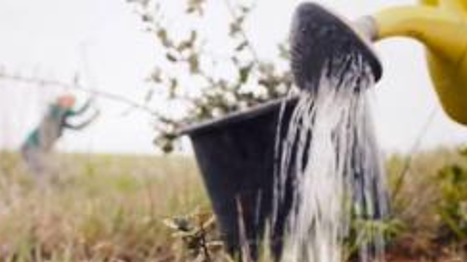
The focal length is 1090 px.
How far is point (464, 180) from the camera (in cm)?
207.1
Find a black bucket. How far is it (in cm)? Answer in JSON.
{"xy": [245, 173], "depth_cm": 197.6}
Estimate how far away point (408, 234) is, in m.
2.057
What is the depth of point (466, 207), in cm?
204.6
